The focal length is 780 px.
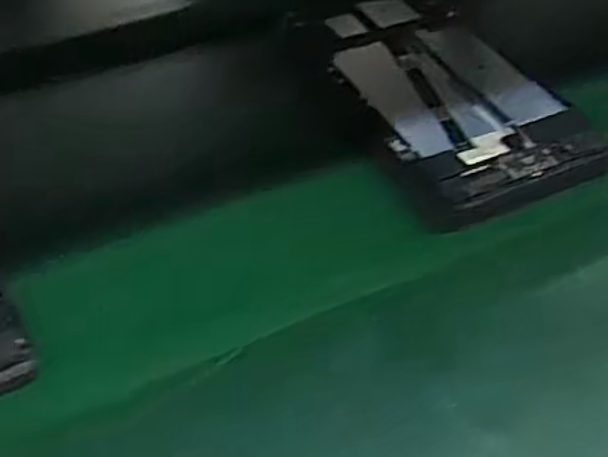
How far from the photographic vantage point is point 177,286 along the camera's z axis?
0.448 metres

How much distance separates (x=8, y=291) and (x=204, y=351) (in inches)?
4.79

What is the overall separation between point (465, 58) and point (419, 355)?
0.261 metres

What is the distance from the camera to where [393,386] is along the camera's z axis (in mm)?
436

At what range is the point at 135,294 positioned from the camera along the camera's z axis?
1.452 feet

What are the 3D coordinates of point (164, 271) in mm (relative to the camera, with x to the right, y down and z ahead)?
(-82, 25, 453)

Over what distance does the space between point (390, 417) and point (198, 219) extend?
17.4 centimetres

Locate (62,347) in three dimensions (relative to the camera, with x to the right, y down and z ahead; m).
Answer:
(-0.133, 0.065, 0.419)

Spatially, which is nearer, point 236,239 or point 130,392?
point 130,392

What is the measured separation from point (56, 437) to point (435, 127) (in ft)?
1.055

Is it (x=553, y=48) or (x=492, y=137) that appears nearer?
(x=492, y=137)

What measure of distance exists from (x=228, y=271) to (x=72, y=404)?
4.70 inches

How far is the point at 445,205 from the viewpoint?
0.505 m

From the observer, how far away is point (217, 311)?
0.443 meters

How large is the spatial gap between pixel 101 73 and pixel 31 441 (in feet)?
1.169

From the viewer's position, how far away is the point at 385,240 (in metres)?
0.494

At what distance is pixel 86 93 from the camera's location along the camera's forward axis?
0.647 m

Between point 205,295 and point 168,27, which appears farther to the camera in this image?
point 168,27

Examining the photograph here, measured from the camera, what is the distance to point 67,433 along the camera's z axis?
0.392 meters

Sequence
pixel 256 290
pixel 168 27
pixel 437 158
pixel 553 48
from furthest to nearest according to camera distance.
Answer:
pixel 553 48 > pixel 168 27 > pixel 437 158 > pixel 256 290

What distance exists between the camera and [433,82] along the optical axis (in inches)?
22.96

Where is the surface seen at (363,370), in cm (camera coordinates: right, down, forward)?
(3.4, 8.0, 43.8)

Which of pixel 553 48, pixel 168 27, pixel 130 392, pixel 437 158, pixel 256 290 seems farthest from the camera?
pixel 553 48
